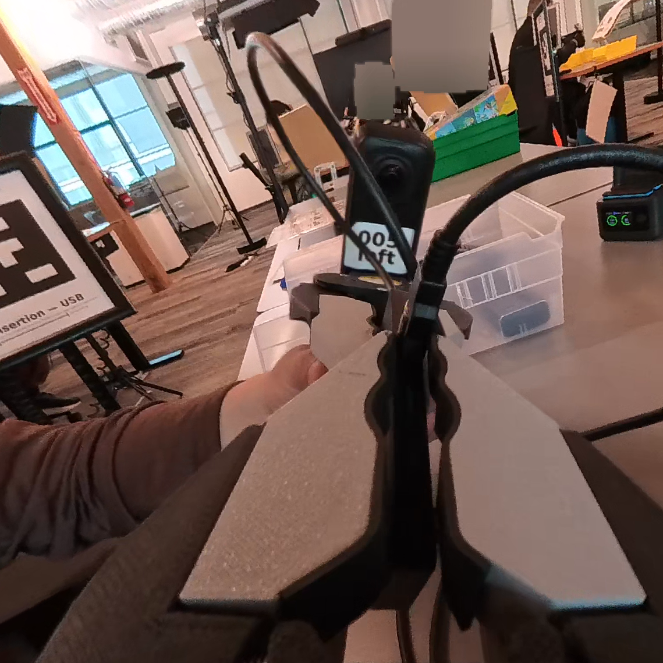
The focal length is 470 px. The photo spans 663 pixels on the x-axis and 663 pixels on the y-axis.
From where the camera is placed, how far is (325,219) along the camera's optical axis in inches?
55.13

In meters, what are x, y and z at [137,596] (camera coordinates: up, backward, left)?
(-0.037, -0.066, 0.025)

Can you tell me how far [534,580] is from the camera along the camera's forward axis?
0.058m

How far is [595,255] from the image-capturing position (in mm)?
525

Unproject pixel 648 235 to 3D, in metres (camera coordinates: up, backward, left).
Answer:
(0.109, -0.499, -0.370)

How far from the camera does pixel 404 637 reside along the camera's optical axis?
0.715 feet

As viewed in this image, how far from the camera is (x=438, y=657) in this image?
203mm

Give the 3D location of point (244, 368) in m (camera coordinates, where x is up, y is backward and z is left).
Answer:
(-0.055, -0.626, 0.101)

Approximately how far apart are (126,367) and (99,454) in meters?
3.435

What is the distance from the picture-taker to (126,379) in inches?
92.65

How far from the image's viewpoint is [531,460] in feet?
0.261

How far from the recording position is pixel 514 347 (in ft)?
1.377

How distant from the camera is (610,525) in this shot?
65mm
